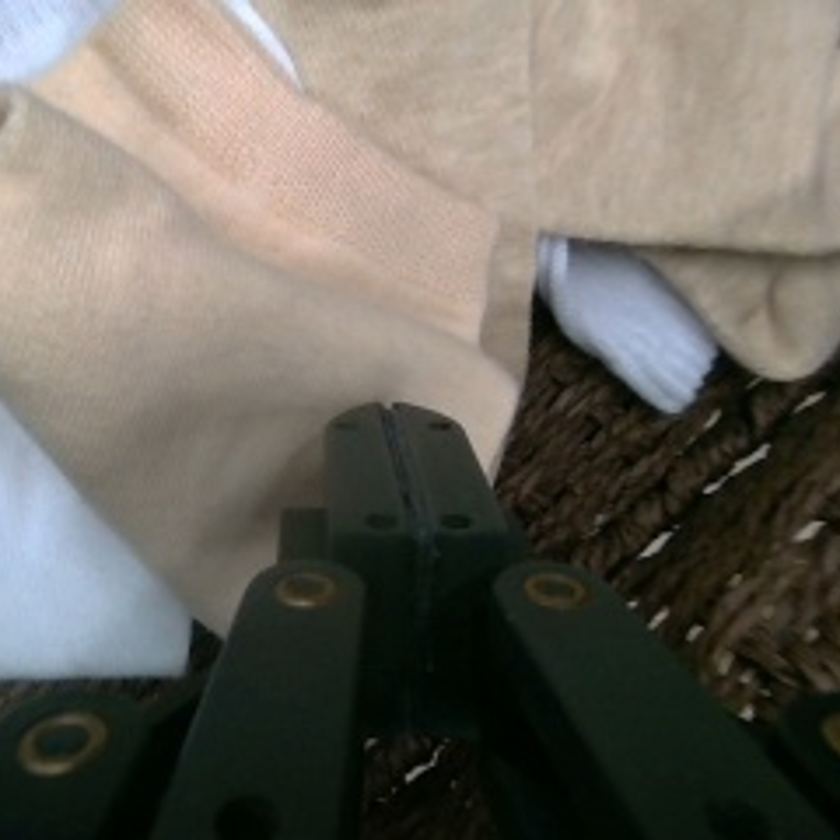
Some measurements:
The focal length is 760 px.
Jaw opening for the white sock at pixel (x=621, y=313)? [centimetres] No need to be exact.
About 2 centimetres.
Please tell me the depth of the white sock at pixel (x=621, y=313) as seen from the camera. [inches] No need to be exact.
Depth: 6 inches.
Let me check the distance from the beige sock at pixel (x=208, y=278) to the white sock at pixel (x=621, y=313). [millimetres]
~93 millimetres
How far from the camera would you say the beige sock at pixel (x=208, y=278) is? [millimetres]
93 millimetres, roughly.
